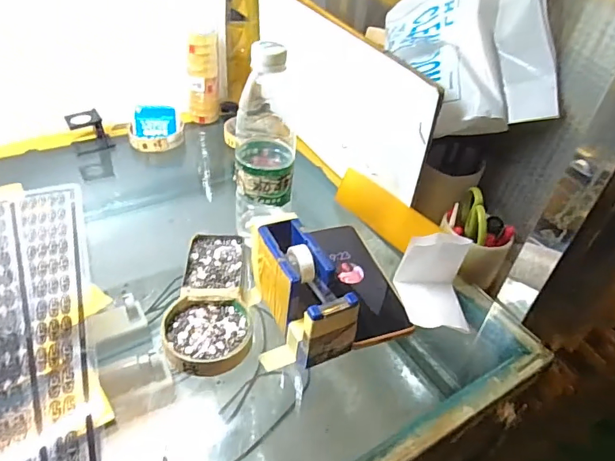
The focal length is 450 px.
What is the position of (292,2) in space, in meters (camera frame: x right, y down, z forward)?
(-0.022, -0.337, 0.656)

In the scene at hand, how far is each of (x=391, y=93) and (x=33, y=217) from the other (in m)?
0.438

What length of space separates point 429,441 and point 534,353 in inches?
6.17

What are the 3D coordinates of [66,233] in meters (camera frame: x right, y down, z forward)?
(-0.270, 0.003, 0.505)

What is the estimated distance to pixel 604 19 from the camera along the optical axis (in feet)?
1.319

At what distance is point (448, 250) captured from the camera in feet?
1.526

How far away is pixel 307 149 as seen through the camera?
708 mm

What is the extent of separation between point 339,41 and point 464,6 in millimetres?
156

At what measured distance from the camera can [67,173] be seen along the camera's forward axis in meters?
0.688

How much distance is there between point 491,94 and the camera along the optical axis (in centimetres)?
46.8

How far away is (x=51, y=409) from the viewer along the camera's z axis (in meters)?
0.350

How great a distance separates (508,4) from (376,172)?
233 millimetres

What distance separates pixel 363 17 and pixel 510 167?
0.406 m

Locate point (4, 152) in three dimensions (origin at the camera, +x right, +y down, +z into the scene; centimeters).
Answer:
(-42.7, -11.1, 63.3)

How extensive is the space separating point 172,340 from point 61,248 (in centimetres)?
18.0

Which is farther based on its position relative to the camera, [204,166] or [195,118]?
[204,166]

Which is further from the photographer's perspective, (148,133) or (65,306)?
(148,133)

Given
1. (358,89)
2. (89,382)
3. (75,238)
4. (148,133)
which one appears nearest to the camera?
(89,382)

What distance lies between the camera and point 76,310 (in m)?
0.423

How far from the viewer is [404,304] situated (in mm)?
467

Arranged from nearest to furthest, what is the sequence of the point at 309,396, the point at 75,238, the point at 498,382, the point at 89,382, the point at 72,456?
the point at 72,456 → the point at 89,382 → the point at 498,382 → the point at 75,238 → the point at 309,396

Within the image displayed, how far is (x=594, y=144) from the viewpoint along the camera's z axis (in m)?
0.358

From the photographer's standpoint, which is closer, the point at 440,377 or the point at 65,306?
the point at 65,306
